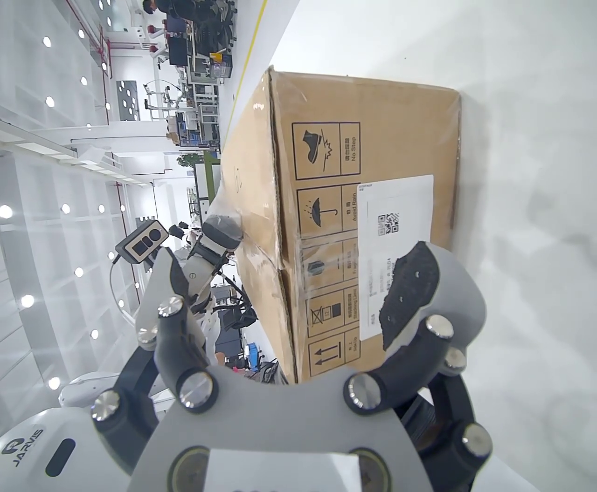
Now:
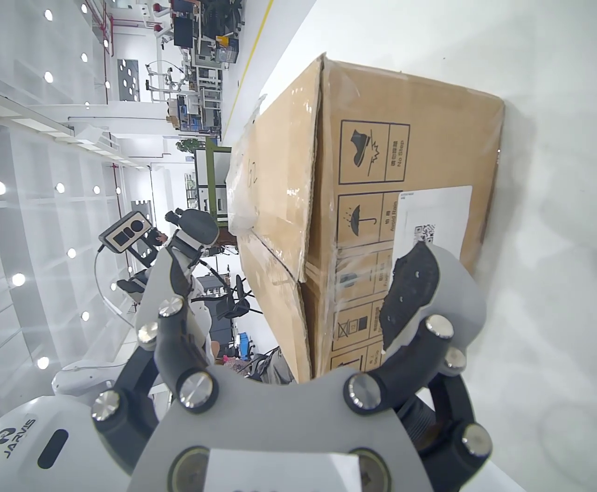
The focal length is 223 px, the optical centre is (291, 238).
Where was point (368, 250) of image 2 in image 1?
[332, 240]
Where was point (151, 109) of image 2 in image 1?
[151, 127]
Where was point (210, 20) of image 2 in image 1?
[203, 38]
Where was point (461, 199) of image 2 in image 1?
[423, 188]
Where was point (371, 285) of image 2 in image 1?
[340, 273]
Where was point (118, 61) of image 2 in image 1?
[117, 82]
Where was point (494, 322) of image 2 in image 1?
hidden
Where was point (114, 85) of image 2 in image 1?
[114, 106]
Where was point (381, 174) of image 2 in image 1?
[336, 169]
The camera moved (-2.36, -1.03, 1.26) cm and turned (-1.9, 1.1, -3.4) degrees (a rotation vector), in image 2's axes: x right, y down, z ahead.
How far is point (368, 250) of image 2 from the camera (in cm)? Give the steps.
Match in image 1: (332, 240)
Lens distortion: small
Corrected for the turn = (332, 240) rotated by (1.9, -1.1, 3.4) degrees = (328, 235)
Disparity in x = 328 - 368 = -40 px
Pixels from centre = 328 - 291 = 37 px
Depth = (focal length · move right - pixels from centre · move ahead) / disparity = (223 · (-2.36) - 37 · 1.26) / (-40) = (-526.28 - 46.62) / (-40) = -572.9 / (-40) = 14.3 cm
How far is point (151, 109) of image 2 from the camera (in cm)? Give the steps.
Match in image 1: (151, 127)
Lens distortion: too large to triangulate
Estimated depth ≈ 482.9 cm
